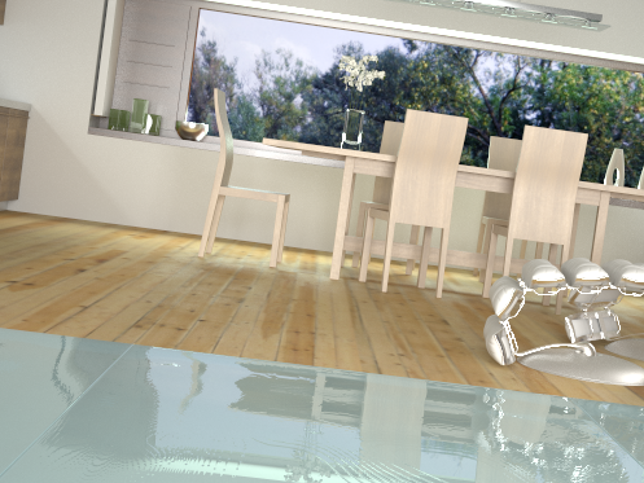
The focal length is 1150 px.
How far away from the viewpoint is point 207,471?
2.39 m

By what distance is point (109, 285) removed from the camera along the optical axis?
5.13 m

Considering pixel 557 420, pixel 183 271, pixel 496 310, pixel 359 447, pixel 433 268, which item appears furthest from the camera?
pixel 433 268

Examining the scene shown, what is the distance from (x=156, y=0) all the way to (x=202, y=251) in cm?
284

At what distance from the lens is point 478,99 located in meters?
9.06

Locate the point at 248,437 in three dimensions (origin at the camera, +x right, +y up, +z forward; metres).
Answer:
(-0.17, -0.46, 2.72)

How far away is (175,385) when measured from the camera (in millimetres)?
3203

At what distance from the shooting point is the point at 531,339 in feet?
16.8

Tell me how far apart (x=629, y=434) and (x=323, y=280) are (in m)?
3.39

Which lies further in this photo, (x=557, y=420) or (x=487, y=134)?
(x=487, y=134)

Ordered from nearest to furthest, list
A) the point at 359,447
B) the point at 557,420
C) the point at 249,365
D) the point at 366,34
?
the point at 359,447, the point at 557,420, the point at 249,365, the point at 366,34

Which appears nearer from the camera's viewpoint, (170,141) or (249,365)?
(249,365)

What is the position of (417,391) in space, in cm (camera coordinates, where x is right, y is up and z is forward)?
(30, -46, 354)

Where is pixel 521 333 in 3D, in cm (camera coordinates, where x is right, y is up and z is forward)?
(93, -43, 529)

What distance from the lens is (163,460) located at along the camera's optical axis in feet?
8.00

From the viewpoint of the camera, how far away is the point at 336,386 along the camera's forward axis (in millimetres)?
3466

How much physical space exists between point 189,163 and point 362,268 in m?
2.39

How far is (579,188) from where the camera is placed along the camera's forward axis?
658cm

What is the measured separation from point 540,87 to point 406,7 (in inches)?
52.0

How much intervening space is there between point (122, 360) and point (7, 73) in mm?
5675

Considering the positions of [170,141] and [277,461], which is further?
[170,141]

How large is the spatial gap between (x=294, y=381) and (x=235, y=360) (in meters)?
0.30

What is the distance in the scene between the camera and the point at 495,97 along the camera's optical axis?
29.7ft
